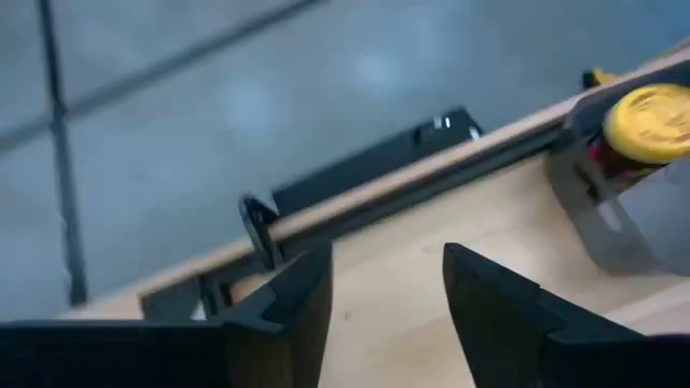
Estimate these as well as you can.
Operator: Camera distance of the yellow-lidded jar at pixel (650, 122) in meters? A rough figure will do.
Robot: about 0.2 m
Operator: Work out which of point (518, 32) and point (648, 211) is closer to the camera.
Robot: point (648, 211)
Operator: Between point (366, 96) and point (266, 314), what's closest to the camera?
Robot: point (266, 314)
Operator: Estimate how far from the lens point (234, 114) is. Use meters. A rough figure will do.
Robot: about 1.5 m
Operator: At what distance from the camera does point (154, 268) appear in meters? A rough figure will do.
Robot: about 1.3 m
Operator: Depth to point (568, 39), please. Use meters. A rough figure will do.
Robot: about 1.3 m
